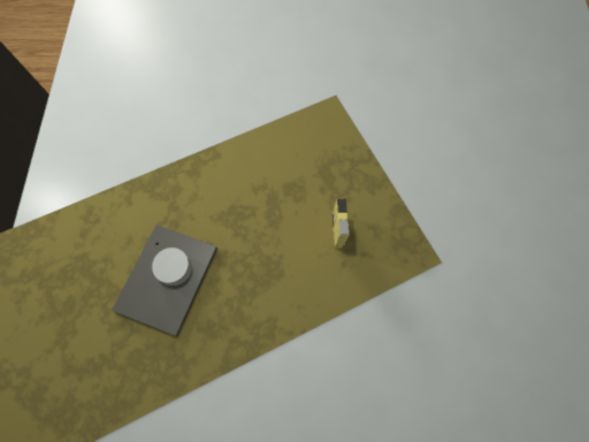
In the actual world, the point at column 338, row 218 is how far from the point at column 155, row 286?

0.26 m.

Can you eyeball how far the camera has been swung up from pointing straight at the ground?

20 degrees.

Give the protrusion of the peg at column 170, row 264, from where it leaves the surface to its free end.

0.02 m.

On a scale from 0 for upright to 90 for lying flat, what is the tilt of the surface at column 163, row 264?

90 degrees.

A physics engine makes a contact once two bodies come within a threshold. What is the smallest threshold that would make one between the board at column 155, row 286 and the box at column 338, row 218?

0.17 m.

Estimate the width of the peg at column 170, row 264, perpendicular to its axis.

0.05 m.

